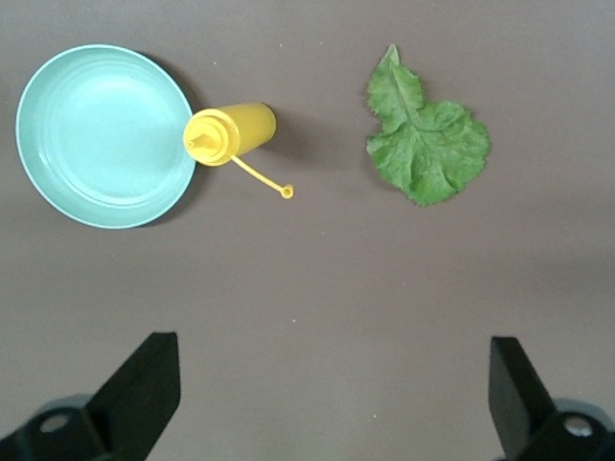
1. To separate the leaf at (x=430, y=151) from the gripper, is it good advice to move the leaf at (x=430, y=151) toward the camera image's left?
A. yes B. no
B
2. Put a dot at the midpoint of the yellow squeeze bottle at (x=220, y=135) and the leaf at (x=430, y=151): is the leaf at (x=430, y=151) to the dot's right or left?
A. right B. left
A
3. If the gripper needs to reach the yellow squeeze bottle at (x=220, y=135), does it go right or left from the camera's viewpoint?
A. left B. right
A
